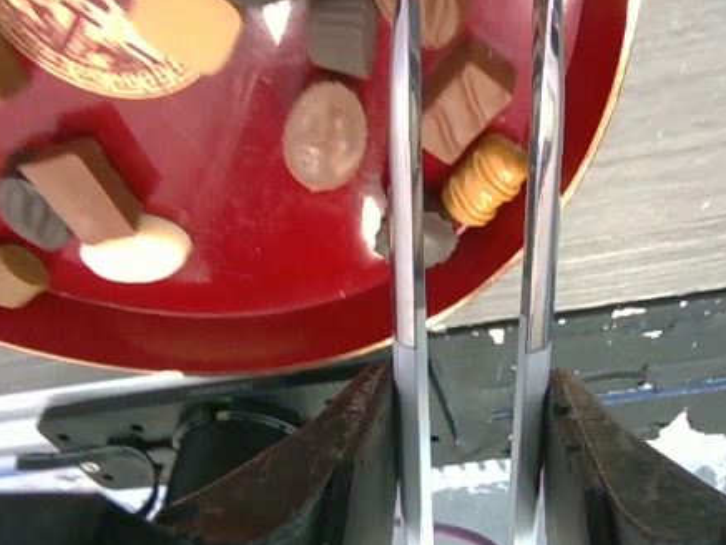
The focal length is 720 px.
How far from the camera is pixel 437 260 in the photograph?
0.857 feet

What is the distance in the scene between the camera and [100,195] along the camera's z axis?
0.255m

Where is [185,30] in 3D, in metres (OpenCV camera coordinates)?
(-0.049, -0.069, 0.216)

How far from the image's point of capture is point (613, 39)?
190 millimetres

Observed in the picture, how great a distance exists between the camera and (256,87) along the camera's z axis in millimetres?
238

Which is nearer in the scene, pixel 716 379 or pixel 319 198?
pixel 319 198

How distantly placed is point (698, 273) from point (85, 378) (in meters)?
0.285

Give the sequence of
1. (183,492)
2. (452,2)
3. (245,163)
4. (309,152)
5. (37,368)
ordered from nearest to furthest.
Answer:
(452,2) < (309,152) < (245,163) < (183,492) < (37,368)

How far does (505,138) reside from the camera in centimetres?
23.7

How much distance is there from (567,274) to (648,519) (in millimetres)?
229

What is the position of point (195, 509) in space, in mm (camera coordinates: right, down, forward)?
(-18, 25, 80)

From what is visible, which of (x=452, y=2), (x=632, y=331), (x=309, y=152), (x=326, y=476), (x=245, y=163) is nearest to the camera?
(x=326, y=476)

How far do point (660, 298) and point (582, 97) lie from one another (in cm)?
12.1

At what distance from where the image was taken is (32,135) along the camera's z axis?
0.861 feet

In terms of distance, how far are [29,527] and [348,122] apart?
196 mm

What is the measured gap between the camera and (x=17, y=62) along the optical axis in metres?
0.241

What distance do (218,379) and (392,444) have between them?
0.232 meters

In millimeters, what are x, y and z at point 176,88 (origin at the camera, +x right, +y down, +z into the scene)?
(-58, -58, 242)

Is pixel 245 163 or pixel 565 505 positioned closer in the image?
pixel 565 505

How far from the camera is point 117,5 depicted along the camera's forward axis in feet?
0.736

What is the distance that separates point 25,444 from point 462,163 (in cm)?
30.0

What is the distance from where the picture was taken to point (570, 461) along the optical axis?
0.309 ft

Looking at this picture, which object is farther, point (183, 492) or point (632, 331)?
point (183, 492)
